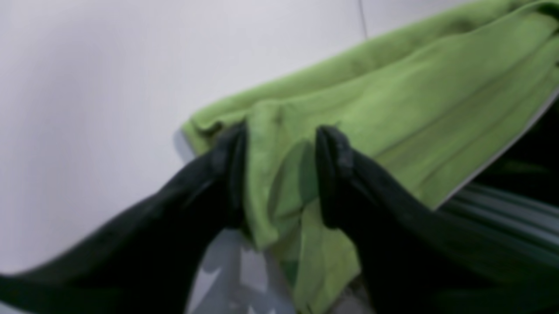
Give me the depth of the surface at [212, 292]. [centimetres] Return JSON.
Answer:
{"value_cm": 13.4}
Measure how far the surface at [124, 200] and the surface at [212, 292] are from each other. [centimetres] Return JSON.
Answer:
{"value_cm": 7.1}
Is the surface at [124, 200] more distant from the camera than 6 centimeters? Return JSON.
Answer:
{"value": true}
